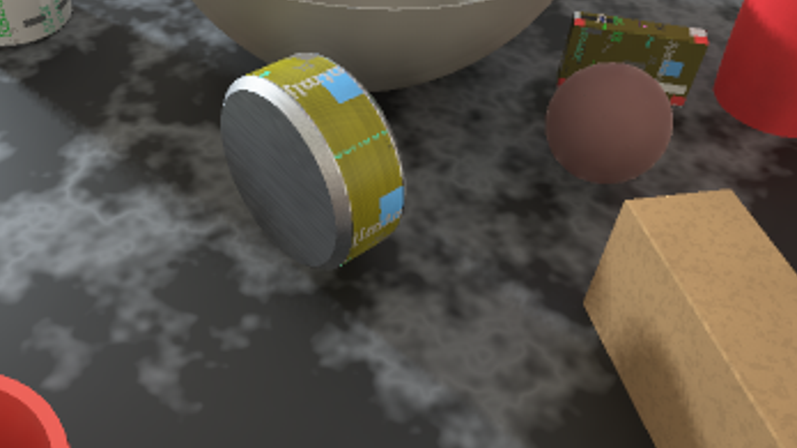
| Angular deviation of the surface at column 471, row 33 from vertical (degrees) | 18 |
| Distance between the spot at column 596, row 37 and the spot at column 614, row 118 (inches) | 3 |
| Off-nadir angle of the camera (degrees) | 44 |
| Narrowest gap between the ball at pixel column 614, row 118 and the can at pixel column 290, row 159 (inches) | 4 |
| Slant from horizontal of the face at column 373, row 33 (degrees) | 77 |
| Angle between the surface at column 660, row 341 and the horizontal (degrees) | 90 |
